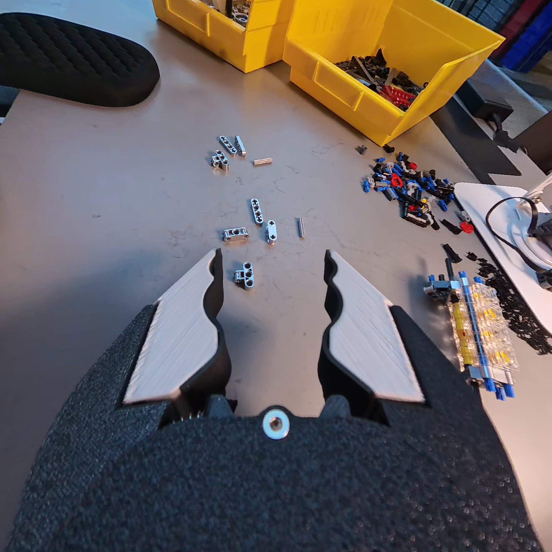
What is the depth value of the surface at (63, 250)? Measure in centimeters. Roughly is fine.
approximately 17 cm
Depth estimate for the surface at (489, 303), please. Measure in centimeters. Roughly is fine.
approximately 18 cm
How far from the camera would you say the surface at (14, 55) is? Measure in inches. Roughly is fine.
approximately 9 in
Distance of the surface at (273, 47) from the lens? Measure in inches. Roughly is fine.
approximately 14 in
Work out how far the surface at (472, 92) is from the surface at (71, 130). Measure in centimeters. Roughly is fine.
approximately 68 cm
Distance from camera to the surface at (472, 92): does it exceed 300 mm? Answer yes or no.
yes
